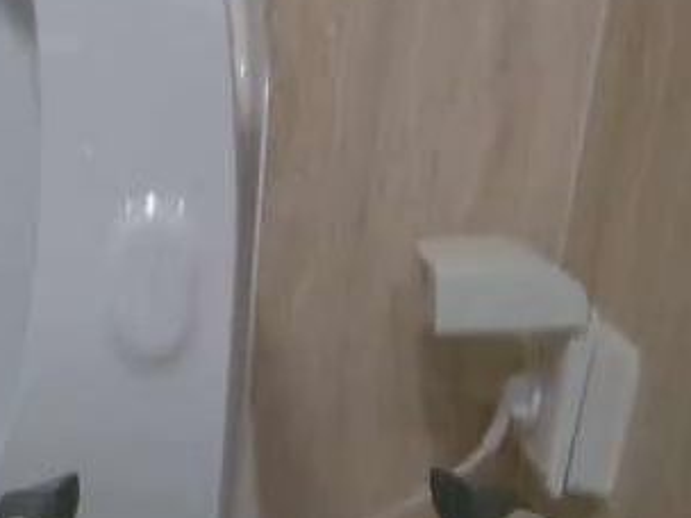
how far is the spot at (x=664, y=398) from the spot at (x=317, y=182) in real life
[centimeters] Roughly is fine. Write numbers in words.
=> thirty-one centimetres
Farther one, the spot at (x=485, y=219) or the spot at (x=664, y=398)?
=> the spot at (x=485, y=219)
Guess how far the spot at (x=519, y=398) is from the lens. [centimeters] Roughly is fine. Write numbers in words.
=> sixty-two centimetres
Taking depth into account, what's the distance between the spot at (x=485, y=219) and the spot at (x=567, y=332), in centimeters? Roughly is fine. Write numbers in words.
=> fifteen centimetres
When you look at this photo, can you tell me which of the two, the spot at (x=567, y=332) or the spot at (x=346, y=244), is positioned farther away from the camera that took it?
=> the spot at (x=346, y=244)
